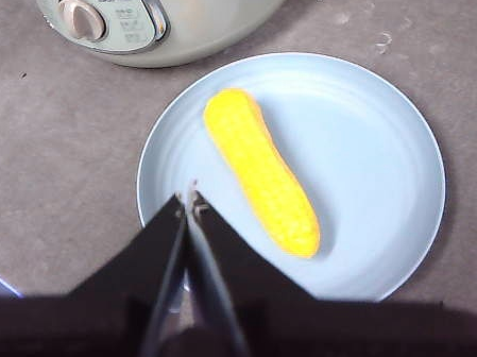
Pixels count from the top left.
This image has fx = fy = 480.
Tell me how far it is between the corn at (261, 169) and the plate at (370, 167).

0.08 m

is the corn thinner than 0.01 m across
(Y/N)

N

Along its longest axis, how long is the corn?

0.13 m

